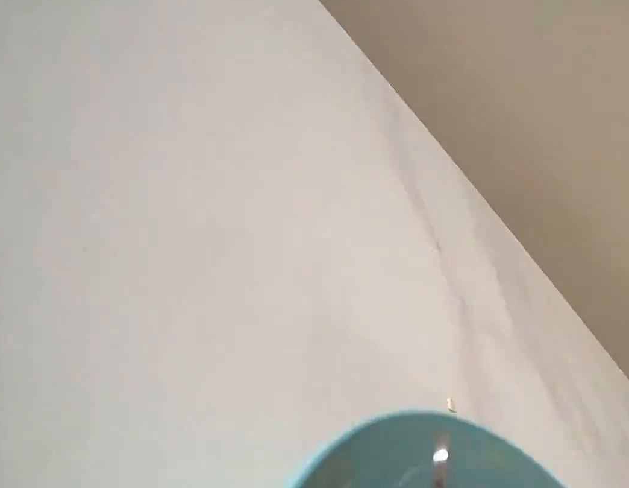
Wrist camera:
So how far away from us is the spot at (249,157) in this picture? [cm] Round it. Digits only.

33

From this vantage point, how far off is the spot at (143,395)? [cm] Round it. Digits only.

17

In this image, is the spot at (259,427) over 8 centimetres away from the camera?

yes

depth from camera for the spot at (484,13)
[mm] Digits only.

837

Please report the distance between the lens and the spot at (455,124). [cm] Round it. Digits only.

89

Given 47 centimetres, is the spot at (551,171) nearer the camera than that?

no

